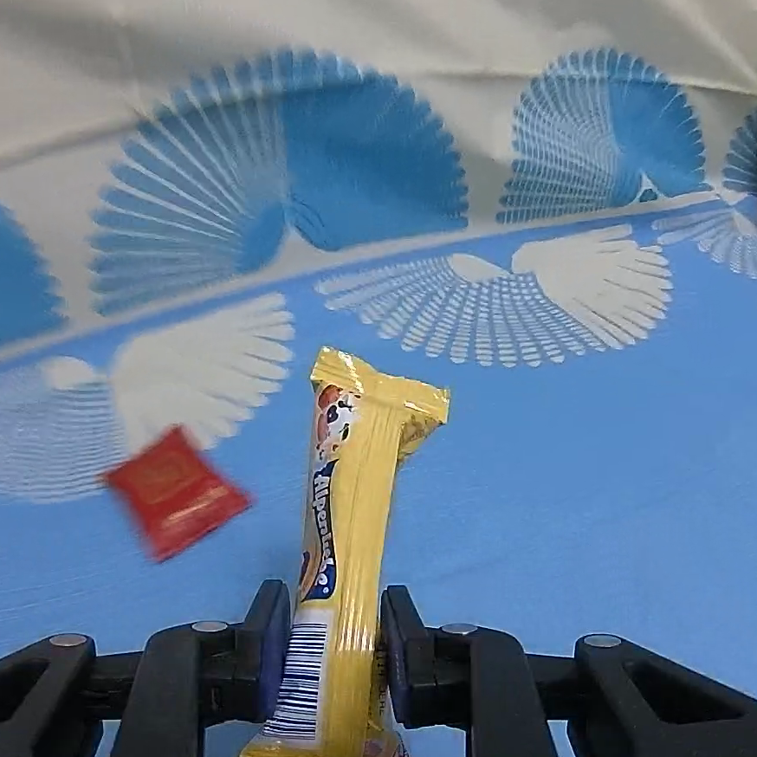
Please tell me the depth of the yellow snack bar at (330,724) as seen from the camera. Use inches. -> 4.2
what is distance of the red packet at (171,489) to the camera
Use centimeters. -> 31.1
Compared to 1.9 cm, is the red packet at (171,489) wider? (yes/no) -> Yes.
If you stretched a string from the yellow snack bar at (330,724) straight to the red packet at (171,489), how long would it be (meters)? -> 0.221
